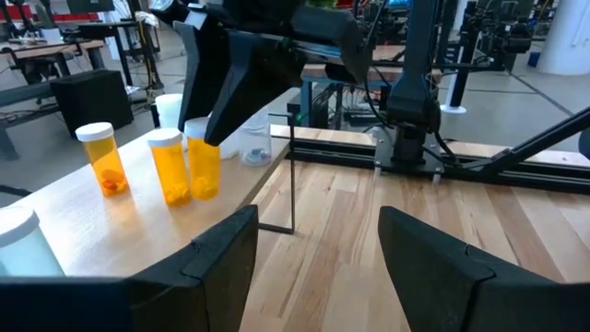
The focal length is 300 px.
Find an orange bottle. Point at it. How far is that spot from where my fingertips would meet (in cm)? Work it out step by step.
Where the fingertips would meet: pixel (324, 220), depth: about 11.0 cm
Orange bottle: pixel (203, 166), depth: about 24.3 cm
Forward = object depth - fingertip depth = 24.3 - 11.0 = 13.3 cm
Right of the fingertips: about -8.6 cm
Down from the fingertips: about -2.1 cm
Total distance = sqrt(forward^2 + right^2 + down^2) = sqrt(13.3^2 + (-8.6)^2 + (-2.1)^2) = 16.0 cm
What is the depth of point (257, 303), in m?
0.34
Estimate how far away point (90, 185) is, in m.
0.28
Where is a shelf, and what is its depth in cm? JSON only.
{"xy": [83, 226], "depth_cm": 23.0}
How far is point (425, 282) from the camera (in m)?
0.08
